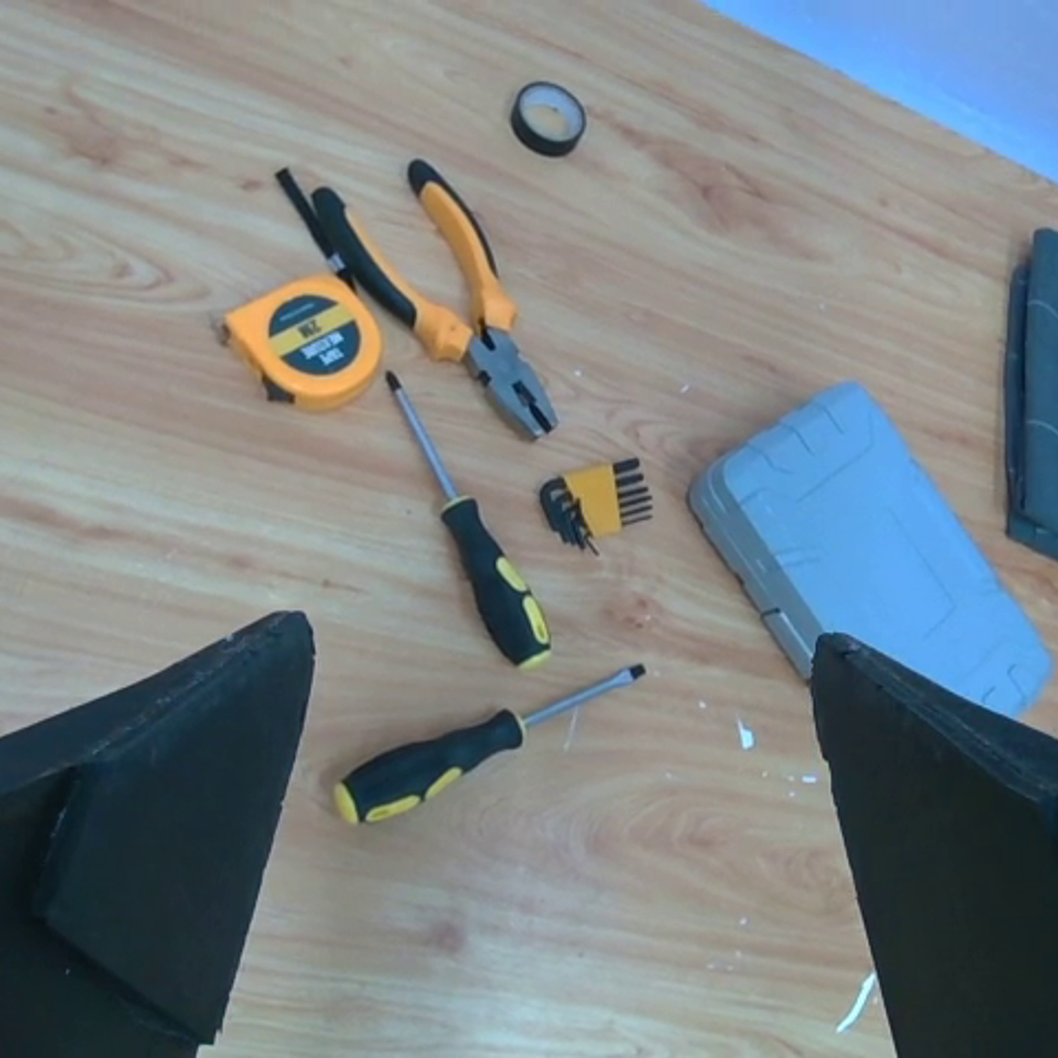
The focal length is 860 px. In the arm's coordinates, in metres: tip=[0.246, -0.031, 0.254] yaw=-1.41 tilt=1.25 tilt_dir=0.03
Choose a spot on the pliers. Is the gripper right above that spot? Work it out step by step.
Pliers: at (483, 342)
Where the gripper would land: (368, 759)
Error right in the image ~ 0.039 m
Error up in the image ~ 0.207 m
Image right, in the arm's axes = (cos(yaw), sin(yaw)) = (cos(-1.41), sin(-1.41)) = (0.160, -0.987)
Image up, in the arm's axes = (-sin(yaw), cos(yaw)) = (0.987, 0.160)
Move = error right * image right + error up * image up = 0.039 * (0.160, -0.987) + 0.207 * (0.987, 0.160) = (0.211, -0.005) m
Goal = tip + move = (0.246, -0.031) + (0.211, -0.005) = (0.457, -0.036) m
Length of the move = sqrt(0.211**2 + (-0.005)**2) = 0.211 m
Lined up (within 0.02 m)? 0.211 >= 0.02, so no
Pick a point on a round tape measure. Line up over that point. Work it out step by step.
Round tape measure: at (311, 340)
Where the gripper would land: (368, 759)
Error right in the image ~ -0.045 m
Error up in the image ~ 0.181 m
Image right, in the arm's axes = (cos(yaw), sin(yaw)) = (cos(-1.41), sin(-1.41)) = (0.160, -0.987)
Image up, in the arm's axes = (-sin(yaw), cos(yaw)) = (0.987, 0.160)
Move = error right * image right + error up * image up = -0.045 * (0.160, -0.987) + 0.181 * (0.987, 0.160) = (0.171, 0.073) m
Goal = tip + move = (0.246, -0.031) + (0.171, 0.073) = (0.417, 0.042) m
Length of the move = sqrt(0.171**2 + 0.073**2) = 0.186 m
Lined up before the move (within 0.02 m)? 0.186 >= 0.02, so no
